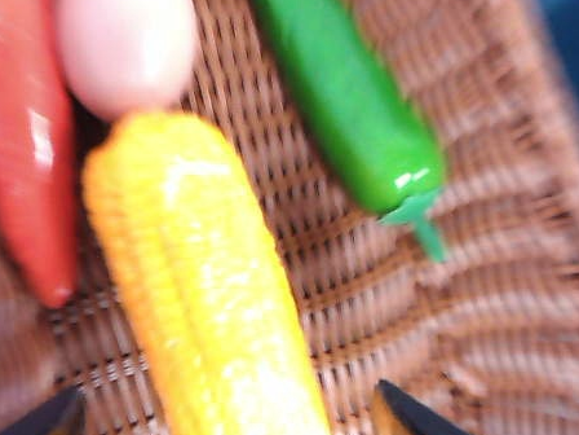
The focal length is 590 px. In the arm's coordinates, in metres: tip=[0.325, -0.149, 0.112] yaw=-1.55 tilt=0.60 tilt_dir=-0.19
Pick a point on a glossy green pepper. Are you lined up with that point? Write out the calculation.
Glossy green pepper: at (344, 83)
Spot straight below the gripper: (218, 398)
Offset right in the image: about 0.042 m
Offset up in the image: about 0.099 m
Image right, in the arm's axes = (cos(yaw), sin(yaw)) = (cos(-1.55), sin(-1.55)) = (0.021, -1.000)
Image up, in the arm's axes = (-sin(yaw), cos(yaw)) = (1.000, 0.021)
Move = offset right * image right + offset up * image up = 0.042 * (0.021, -1.000) + 0.099 * (1.000, 0.021) = (0.100, -0.040) m
Target = tip + move = (0.325, -0.149) + (0.100, -0.040) = (0.425, -0.189) m
Distance to move = sqrt(0.100^2 + (-0.040)^2) = 0.108 m
Lined up (within 0.02 m)? 0.108 >= 0.02, so no
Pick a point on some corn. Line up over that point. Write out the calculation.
Corn: at (215, 350)
Spot straight below the gripper: (218, 398)
Offset right in the image: about -0.001 m
Offset up in the image: about 0.012 m
Image right, in the arm's axes = (cos(yaw), sin(yaw)) = (cos(-1.55), sin(-1.55)) = (0.021, -1.000)
Image up, in the arm's axes = (-sin(yaw), cos(yaw)) = (1.000, 0.021)
Move = offset right * image right + offset up * image up = -0.001 * (0.021, -1.000) + 0.012 * (1.000, 0.021) = (0.012, 0.001) m
Target = tip + move = (0.325, -0.149) + (0.012, 0.001) = (0.337, -0.148) m
Distance to move = sqrt(0.012^2 + 0.001^2) = 0.012 m
Lined up already (within 0.02 m)? 0.012 < 0.02, so yes
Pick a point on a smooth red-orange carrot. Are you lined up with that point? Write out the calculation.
Smooth red-orange carrot: at (9, 115)
Spot straight below the gripper: (218, 398)
Offset right in the image: about -0.059 m
Offset up in the image: about 0.079 m
Image right, in the arm's axes = (cos(yaw), sin(yaw)) = (cos(-1.55), sin(-1.55)) = (0.021, -1.000)
Image up, in the arm's axes = (-sin(yaw), cos(yaw)) = (1.000, 0.021)
Move = offset right * image right + offset up * image up = -0.059 * (0.021, -1.000) + 0.079 * (1.000, 0.021) = (0.078, 0.061) m
Target = tip + move = (0.325, -0.149) + (0.078, 0.061) = (0.403, -0.088) m
Distance to move = sqrt(0.078^2 + 0.061^2) = 0.099 m
Lined up (within 0.02 m)? 0.099 >= 0.02, so no
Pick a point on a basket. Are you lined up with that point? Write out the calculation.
Basket: at (478, 335)
Spot straight below the gripper: (218, 398)
Offset right in the image: about 0.093 m
Offset up in the image: about 0.020 m
Image right, in the arm's axes = (cos(yaw), sin(yaw)) = (cos(-1.55), sin(-1.55)) = (0.021, -1.000)
Image up, in the arm's axes = (-sin(yaw), cos(yaw)) = (1.000, 0.021)
Move = offset right * image right + offset up * image up = 0.093 * (0.021, -1.000) + 0.020 * (1.000, 0.021) = (0.022, -0.093) m
Target = tip + move = (0.325, -0.149) + (0.022, -0.093) = (0.347, -0.242) m
Distance to move = sqrt(0.022^2 + (-0.093)^2) = 0.096 m
Lined up (within 0.02 m)? 0.096 >= 0.02, so no
